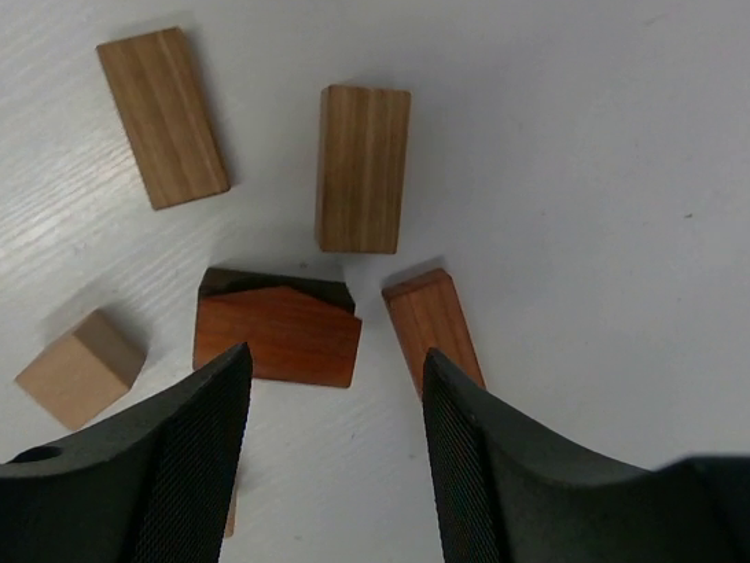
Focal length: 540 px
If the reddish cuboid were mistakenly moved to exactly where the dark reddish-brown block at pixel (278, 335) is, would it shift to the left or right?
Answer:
left
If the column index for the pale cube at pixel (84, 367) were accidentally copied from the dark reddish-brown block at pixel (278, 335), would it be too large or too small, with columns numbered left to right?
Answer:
too large
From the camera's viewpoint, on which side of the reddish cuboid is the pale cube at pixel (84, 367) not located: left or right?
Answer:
right
